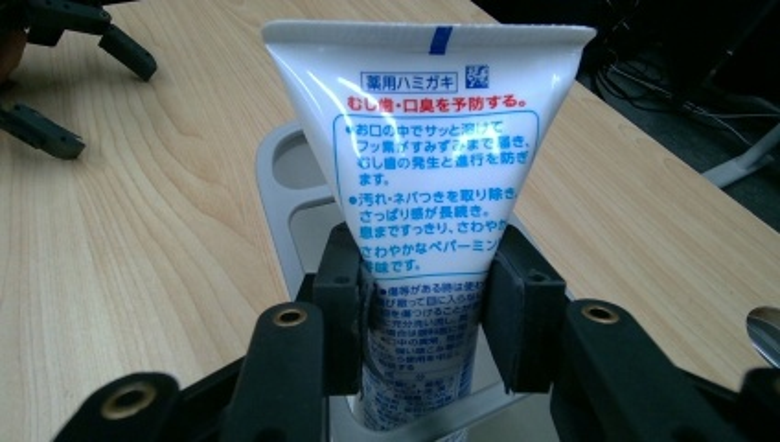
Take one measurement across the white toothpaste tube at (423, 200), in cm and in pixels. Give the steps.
True span ≈ 8.5 cm
Edges: (419, 416), (427, 25)
Apparent span = √((427 - 419)² + (416 - 25)²) = 391 px
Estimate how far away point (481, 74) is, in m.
0.076
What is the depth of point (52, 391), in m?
0.191
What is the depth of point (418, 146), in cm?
7.7
